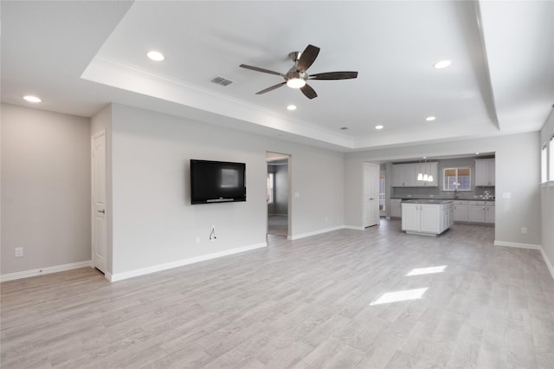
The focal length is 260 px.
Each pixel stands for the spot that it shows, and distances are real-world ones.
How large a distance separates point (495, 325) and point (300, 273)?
7.54 feet

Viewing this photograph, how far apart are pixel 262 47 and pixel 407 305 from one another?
3201 millimetres

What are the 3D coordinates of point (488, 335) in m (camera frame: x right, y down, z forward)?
(1.86, 1.33, 2.32)

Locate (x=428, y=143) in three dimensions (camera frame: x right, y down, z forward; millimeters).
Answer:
(3973, -1075, 6898)

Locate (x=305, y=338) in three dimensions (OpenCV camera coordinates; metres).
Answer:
(0.25, 1.34, 2.30)

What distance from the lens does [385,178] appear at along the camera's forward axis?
445 inches

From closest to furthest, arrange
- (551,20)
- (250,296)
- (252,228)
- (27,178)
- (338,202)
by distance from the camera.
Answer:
(551,20) → (250,296) → (27,178) → (252,228) → (338,202)

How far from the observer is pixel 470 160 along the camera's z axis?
31.5 ft

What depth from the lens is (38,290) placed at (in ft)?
11.1

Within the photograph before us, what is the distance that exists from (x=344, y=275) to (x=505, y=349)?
197 cm

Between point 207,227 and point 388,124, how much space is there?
14.7ft

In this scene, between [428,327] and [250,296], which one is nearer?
[428,327]

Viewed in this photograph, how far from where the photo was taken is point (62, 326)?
2510 millimetres

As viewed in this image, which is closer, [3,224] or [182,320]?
[182,320]

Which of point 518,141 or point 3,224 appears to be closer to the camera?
point 3,224

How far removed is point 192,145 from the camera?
461 centimetres

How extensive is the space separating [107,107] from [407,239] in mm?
6810

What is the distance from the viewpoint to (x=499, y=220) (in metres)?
5.94

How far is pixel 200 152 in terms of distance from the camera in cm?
473

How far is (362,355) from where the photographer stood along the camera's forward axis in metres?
2.06

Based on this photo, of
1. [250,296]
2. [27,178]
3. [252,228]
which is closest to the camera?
[250,296]

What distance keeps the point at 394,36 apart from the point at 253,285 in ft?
10.8

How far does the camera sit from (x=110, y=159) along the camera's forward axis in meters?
3.74
